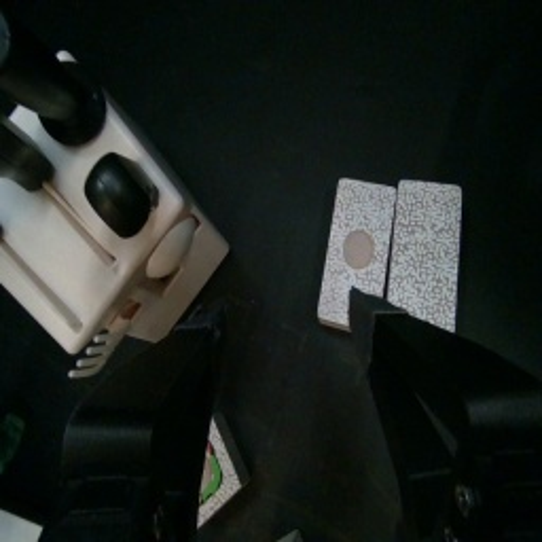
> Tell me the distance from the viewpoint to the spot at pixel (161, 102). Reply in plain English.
Close to 28.9 centimeters.
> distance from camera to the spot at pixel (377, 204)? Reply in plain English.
It's roughly 20.7 centimeters from the lens.
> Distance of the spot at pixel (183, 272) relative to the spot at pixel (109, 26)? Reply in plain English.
Around 23.6 centimeters, point to point.
